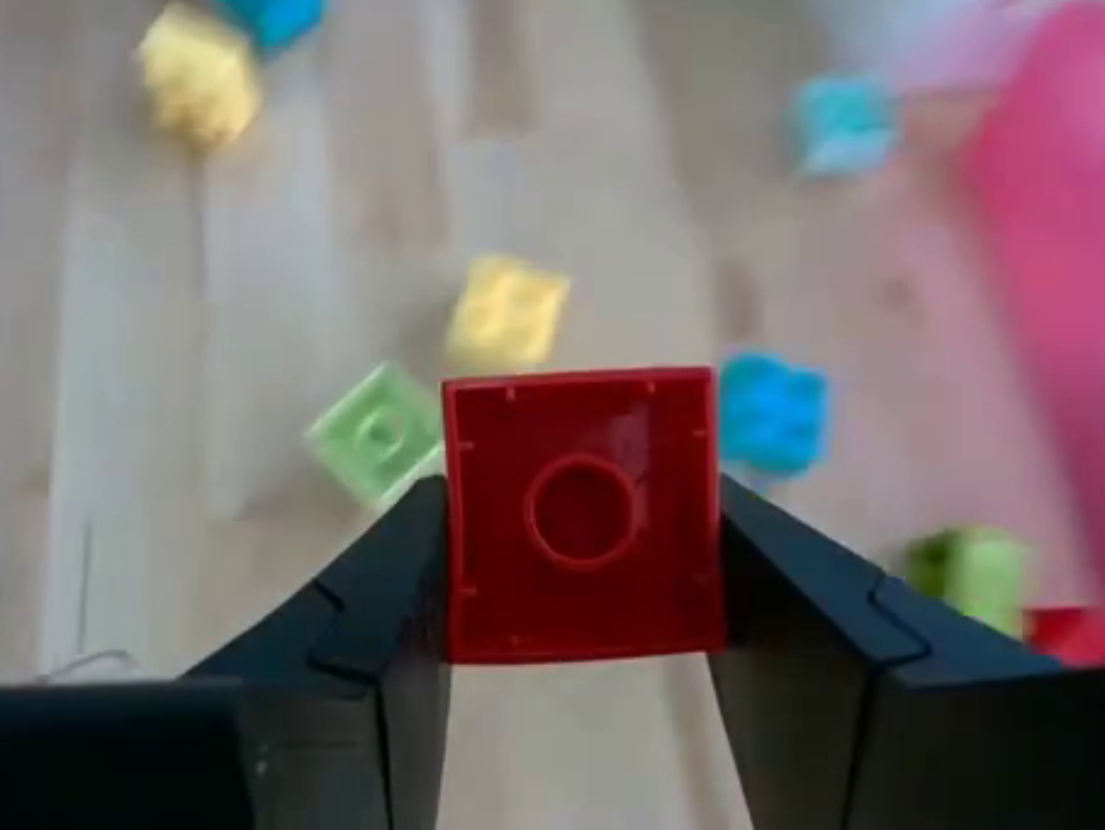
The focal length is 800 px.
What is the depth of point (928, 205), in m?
0.327
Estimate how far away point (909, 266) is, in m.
0.313
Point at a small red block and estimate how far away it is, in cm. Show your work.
Location: (580, 514)
Opposite edges: (578, 372), (587, 659)
Apparent size = √((587 - 578)² + (659 - 372)²) = 287 px
True size ≈ 3.2 cm
Depth = focal length · true size / apparent size = 800 · 3.2 / 287 = 8.9 cm
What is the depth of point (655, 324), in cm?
28.8
